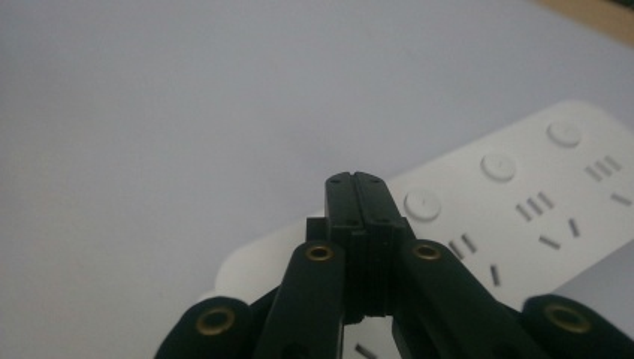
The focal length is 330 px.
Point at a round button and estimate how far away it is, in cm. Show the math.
Location: (423, 204)
Edges: (404, 205), (440, 205)
Span in pixels = 440 - 404 = 36 px
True span ≈ 1.4 cm
Depth = focal length * true span / span in pixels = 330 * 1.4 / 36 = 12.8 cm
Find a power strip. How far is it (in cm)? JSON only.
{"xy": [524, 186], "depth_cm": 13.5}
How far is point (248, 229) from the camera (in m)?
0.16
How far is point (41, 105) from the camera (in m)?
0.20
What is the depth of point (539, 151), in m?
0.15
